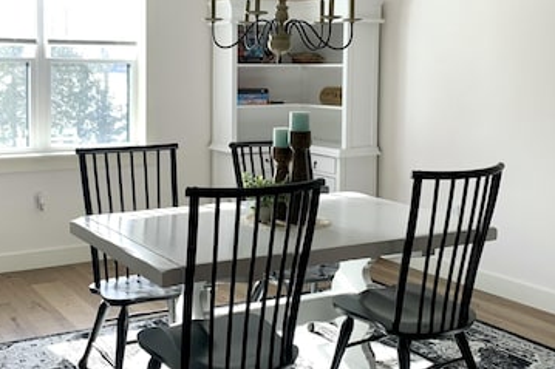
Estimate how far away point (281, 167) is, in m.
3.05
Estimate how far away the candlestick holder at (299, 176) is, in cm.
306.1
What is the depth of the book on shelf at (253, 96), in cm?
568.8
